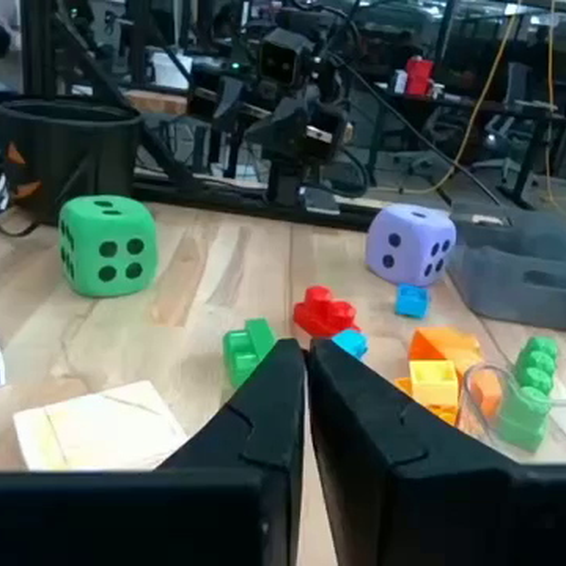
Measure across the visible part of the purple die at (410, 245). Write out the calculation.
True span ≈ 9.7 cm
Opposite edges: (369, 237), (449, 253)
Span in pixels = √((449 − 369)² + (253 − 237)²) = 82 px
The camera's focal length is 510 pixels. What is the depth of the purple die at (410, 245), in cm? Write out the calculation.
Depth = focal length × true span ÷ span in pixels = 510 × 9.7 ÷ 82 = 60.3 cm
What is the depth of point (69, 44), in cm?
67.9
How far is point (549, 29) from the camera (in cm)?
417.1
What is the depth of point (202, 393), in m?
0.40
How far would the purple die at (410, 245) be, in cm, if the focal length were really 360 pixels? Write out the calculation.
Depth = focal length × true span ÷ span in pixels = 360 × 9.7 ÷ 82 = 42.6 cm
